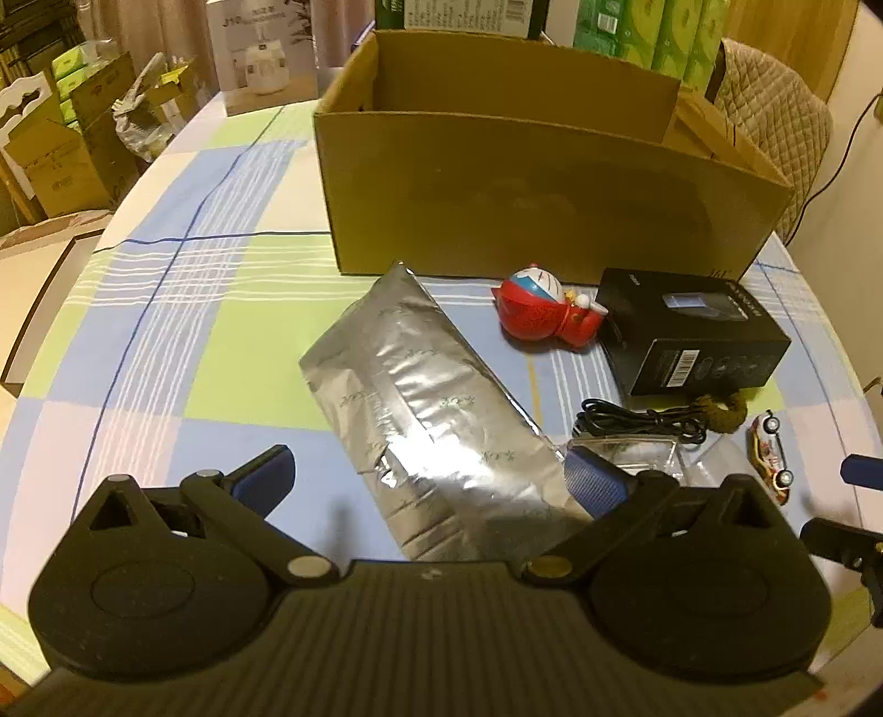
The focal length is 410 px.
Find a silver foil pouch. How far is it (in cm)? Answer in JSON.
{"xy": [464, 479], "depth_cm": 16.9}
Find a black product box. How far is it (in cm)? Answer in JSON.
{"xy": [673, 332], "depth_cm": 20.0}
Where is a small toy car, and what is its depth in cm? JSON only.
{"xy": [765, 444], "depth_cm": 19.6}
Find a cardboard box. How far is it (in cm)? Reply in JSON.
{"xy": [458, 158], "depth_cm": 20.9}
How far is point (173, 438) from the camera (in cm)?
21.2
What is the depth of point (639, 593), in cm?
4.9
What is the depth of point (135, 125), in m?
0.75
